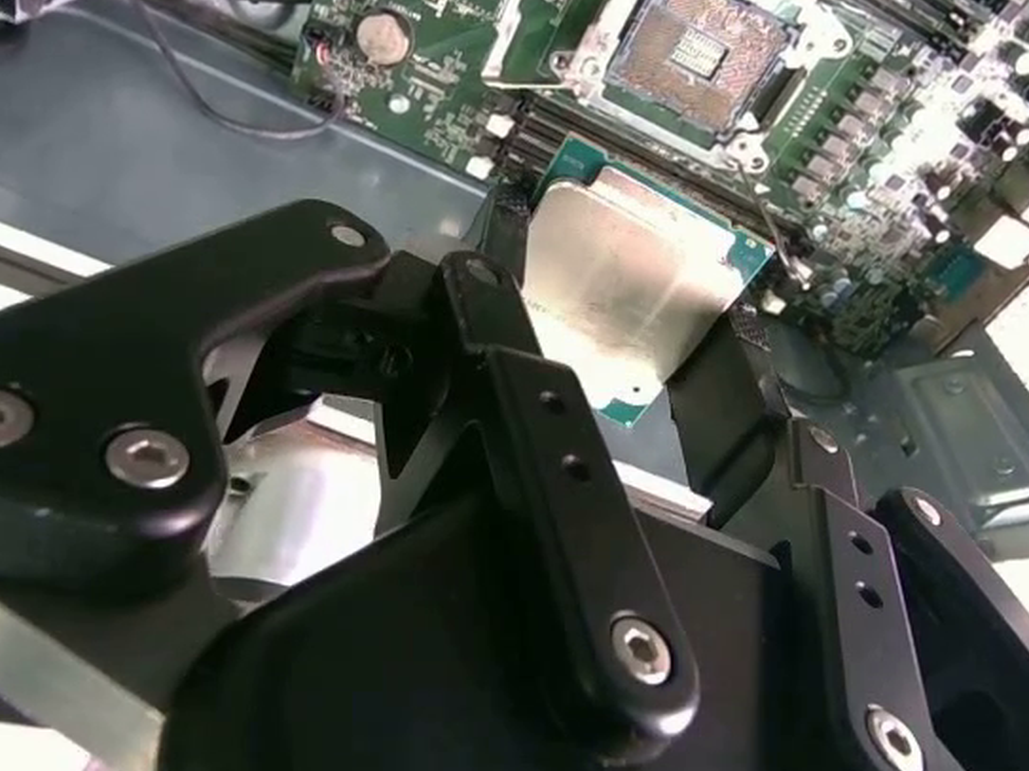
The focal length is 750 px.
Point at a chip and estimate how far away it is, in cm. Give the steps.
Position in the image: (702, 48)
Edges: (636, 19), (761, 86)
Span in pixels = √((761 − 636)² + (86 − 19)²) = 142 px
Physical span ≈ 5.7 cm
Distance = focal length × physical span / span in pixels = 750 × 5.7 / 142 = 30.1 cm
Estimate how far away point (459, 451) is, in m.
0.091
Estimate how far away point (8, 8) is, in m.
0.220
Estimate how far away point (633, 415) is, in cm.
16.3
